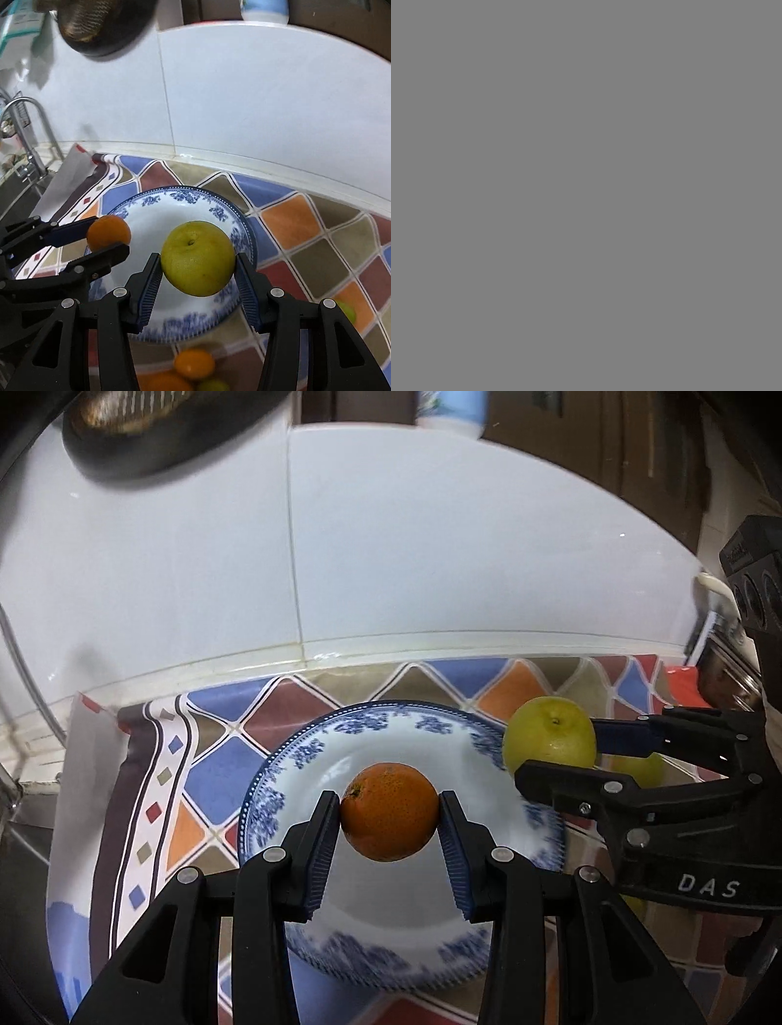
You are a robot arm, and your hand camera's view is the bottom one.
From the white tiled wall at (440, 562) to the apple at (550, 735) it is 6.9 inches.
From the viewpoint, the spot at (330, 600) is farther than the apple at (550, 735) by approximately 4.2 inches.
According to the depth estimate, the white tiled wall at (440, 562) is 8.8 inches from the camera.
